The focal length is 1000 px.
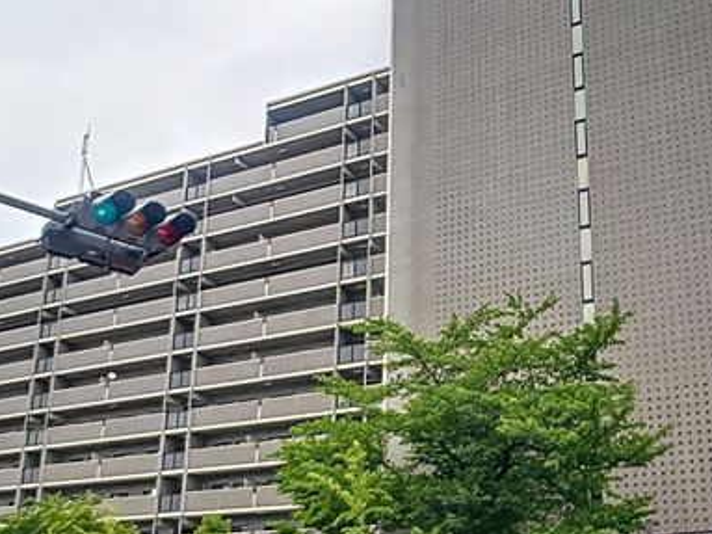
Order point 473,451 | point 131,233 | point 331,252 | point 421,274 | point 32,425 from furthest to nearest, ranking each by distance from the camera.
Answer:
point 32,425, point 331,252, point 421,274, point 473,451, point 131,233

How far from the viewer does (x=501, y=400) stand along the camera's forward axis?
2824cm

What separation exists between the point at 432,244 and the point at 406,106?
7.65m

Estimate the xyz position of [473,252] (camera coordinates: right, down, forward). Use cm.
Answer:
(495, -63, 4191)

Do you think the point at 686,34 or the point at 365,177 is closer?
the point at 686,34

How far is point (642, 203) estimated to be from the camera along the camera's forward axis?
37.8 m

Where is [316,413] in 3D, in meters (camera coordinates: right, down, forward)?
(-1.81, 6.91, 47.39)

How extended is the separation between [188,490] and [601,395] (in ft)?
96.0

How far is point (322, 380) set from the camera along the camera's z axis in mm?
33959

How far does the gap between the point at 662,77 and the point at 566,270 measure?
8.56 meters

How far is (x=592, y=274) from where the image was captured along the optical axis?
38.5m

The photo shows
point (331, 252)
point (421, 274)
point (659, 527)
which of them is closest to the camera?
point (659, 527)

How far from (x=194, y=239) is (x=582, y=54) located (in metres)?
25.2

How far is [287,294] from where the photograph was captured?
51.2m

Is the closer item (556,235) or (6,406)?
(556,235)

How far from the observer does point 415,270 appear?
4343 cm

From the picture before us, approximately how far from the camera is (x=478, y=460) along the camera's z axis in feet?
95.1

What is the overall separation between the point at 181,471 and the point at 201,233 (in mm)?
13170

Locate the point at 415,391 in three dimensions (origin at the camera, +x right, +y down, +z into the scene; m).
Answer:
(1.89, 3.92, 31.48)

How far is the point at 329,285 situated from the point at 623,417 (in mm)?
22641

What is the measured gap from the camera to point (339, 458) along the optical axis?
1261 inches

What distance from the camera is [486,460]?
94.8ft
